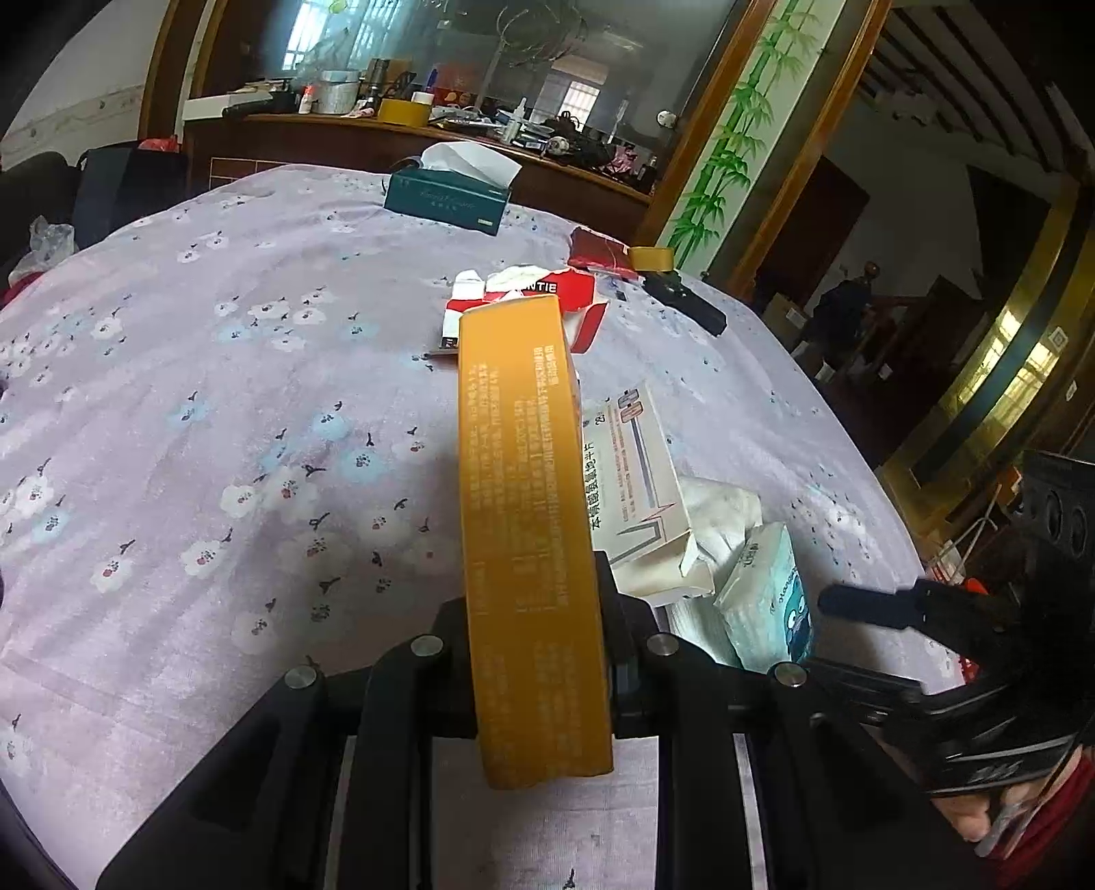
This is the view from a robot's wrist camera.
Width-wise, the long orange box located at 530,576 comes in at 2.2 centimetres.
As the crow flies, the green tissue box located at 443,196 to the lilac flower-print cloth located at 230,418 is 38.2 centimetres.
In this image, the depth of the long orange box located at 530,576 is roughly 6.9 centimetres.
